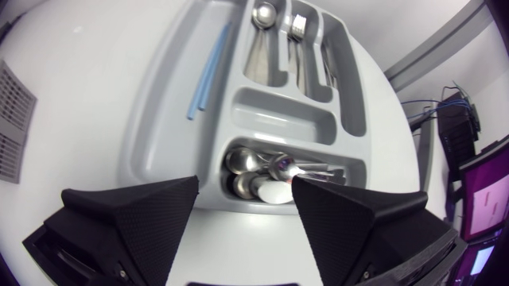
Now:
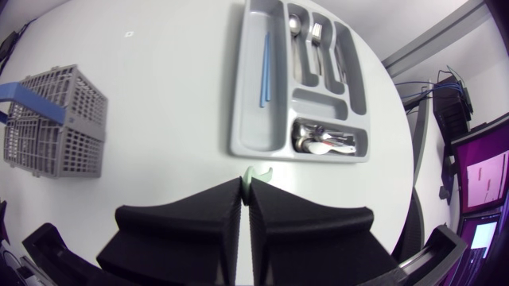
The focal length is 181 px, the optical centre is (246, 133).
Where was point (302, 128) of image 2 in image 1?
[250, 156]
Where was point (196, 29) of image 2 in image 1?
[138, 20]
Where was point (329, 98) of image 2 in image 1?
[306, 108]
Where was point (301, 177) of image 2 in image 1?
[247, 235]
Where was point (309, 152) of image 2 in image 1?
[259, 198]
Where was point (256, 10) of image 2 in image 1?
[219, 1]
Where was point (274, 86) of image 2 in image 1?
[217, 88]
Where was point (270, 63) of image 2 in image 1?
[219, 58]
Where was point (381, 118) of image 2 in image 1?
[384, 143]
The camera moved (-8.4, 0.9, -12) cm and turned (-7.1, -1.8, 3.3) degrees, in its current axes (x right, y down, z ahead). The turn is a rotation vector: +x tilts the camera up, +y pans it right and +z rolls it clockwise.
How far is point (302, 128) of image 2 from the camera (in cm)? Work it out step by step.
Match in image 1: (250, 156)
Lens distortion: small
Corrected for the turn = (250, 156) rotated by (7.1, 1.8, -3.3) degrees = (256, 133)
Shift in x = 256 - 302 = -46 px
Pixels from centre = 256 - 246 = 10 px
Depth = (focal length · move right - pixels from centre · move ahead) / shift = (181 · (-8.4) - 10 · (-12)) / (-46) = (-1520.4 - (-120)) / (-46) = -1400.4 / (-46) = 30.4 cm
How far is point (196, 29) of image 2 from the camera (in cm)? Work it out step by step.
Match in image 1: (138, 20)
Lens distortion: too large to triangulate
Depth ≈ 32.3 cm
